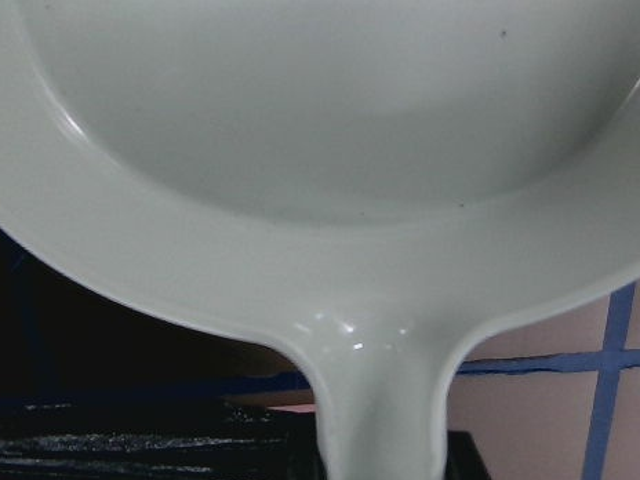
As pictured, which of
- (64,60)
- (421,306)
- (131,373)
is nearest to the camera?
(421,306)

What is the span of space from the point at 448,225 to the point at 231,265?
6.4cm

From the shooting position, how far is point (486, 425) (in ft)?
0.93

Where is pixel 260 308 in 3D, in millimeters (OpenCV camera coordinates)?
(-14, 17, 155)

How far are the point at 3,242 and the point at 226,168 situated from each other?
0.340 ft

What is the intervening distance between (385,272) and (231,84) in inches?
2.85

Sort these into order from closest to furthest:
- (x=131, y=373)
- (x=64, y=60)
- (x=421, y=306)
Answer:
(x=421, y=306) < (x=64, y=60) < (x=131, y=373)

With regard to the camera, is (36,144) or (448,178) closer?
(36,144)

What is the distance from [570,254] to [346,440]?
7.0 centimetres

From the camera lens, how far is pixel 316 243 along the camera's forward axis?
7.30 inches

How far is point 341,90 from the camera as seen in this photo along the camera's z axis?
19.2cm

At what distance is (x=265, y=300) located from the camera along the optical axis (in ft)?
0.52

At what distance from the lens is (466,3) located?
185 mm

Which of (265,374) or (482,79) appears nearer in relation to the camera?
(482,79)

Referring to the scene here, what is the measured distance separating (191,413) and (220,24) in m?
0.15

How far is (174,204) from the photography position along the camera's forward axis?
0.614 feet

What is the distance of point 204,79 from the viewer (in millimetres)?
189

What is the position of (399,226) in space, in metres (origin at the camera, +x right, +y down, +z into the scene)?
(0.024, -0.004, 0.190)

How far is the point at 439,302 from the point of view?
0.16m

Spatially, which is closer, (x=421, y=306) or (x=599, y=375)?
(x=421, y=306)

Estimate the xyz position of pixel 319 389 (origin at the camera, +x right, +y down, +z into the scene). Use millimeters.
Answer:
(0, 34, 146)

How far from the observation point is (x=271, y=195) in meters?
0.20
